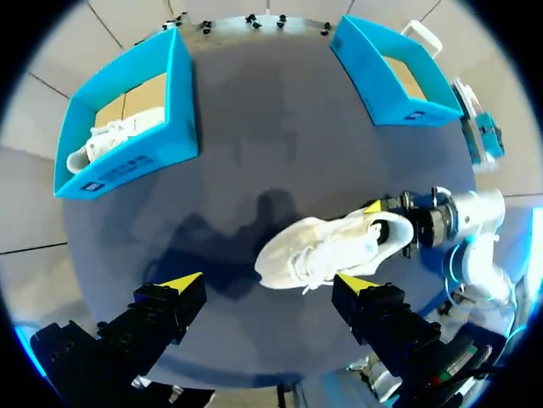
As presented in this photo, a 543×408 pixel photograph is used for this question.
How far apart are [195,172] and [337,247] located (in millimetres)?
289

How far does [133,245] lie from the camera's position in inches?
12.41

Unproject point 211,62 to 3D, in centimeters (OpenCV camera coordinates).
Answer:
(-15.1, -37.7, 33.3)

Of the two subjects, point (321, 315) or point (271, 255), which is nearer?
point (271, 255)

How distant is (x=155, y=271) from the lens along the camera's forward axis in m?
0.318

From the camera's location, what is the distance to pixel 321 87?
0.349 metres

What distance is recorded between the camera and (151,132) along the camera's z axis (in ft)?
0.618

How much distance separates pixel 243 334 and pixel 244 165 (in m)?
0.364

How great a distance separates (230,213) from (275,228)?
8.9cm

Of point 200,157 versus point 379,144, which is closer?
point 200,157

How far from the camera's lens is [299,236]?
0.286m

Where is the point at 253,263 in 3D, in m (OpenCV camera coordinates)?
(-0.032, 0.107, 0.332)

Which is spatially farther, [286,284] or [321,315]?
[321,315]

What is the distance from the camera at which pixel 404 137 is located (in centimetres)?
36.2

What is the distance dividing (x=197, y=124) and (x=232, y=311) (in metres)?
0.401

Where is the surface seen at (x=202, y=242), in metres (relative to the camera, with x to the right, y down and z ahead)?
(-0.131, 0.067, 0.327)

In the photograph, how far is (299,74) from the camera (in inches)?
13.64

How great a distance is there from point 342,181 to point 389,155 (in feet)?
0.534

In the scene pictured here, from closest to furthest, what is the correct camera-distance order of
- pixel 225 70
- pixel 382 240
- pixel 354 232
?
pixel 354 232 → pixel 382 240 → pixel 225 70

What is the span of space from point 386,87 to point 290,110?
22.5 cm

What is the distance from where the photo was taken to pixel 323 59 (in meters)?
0.353

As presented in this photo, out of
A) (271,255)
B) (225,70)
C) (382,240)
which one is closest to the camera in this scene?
(271,255)

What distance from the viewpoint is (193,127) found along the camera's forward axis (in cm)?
30.6
